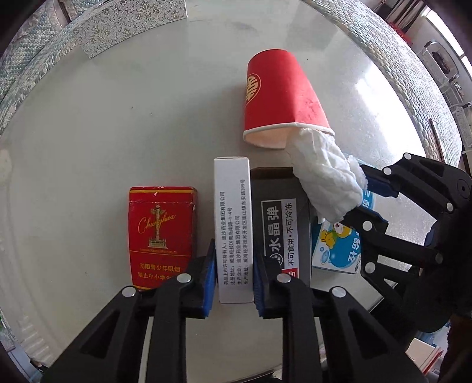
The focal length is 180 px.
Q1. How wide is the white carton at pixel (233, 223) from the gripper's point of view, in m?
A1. 0.020

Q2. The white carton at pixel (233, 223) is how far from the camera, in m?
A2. 0.096

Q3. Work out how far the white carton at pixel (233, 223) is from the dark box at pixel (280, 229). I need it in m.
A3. 0.051

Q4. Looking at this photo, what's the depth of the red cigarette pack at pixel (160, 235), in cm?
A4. 12.9

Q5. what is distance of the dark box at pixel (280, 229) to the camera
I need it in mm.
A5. 132

